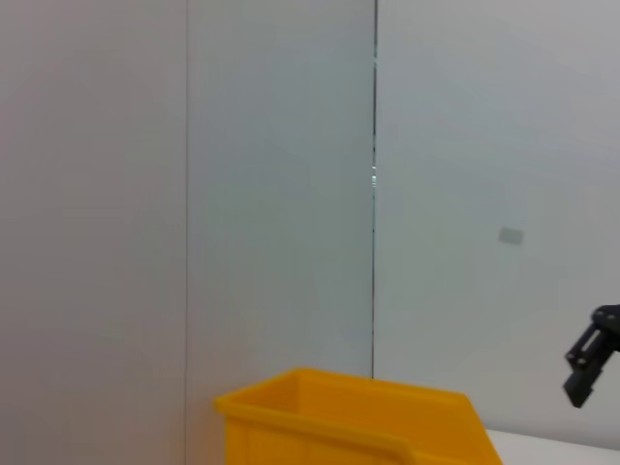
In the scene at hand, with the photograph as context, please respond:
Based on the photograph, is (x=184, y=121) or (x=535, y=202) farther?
(x=535, y=202)

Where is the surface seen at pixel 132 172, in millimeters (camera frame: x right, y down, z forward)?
(-143, -52, 497)

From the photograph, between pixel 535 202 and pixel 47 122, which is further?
pixel 535 202

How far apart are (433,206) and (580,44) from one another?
0.911 ft

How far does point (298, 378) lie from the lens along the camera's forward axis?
62.1 cm

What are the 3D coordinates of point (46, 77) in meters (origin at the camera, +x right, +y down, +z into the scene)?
(-0.185, -0.113, 0.430)

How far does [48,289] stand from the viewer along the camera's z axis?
1.425ft

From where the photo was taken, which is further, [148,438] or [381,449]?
[148,438]

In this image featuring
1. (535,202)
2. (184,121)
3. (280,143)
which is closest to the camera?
(184,121)

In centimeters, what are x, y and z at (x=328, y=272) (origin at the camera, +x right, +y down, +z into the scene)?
(3.4, 5.0, 77.7)

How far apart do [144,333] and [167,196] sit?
123 millimetres

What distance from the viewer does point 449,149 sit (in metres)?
0.837

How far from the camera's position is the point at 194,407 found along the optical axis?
56.5 cm

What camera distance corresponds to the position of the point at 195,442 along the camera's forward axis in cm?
56.7

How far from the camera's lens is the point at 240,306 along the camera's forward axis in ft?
2.038

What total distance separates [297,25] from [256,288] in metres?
0.319

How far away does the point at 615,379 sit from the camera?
74.3 centimetres

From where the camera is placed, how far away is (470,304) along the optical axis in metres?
0.824

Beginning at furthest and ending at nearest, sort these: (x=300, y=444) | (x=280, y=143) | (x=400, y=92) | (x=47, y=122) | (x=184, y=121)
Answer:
1. (x=400, y=92)
2. (x=280, y=143)
3. (x=184, y=121)
4. (x=300, y=444)
5. (x=47, y=122)

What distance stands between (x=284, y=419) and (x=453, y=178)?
18.86 inches

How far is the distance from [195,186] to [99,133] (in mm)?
114

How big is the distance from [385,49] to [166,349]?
0.571 meters

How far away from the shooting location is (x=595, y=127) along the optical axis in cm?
75.2
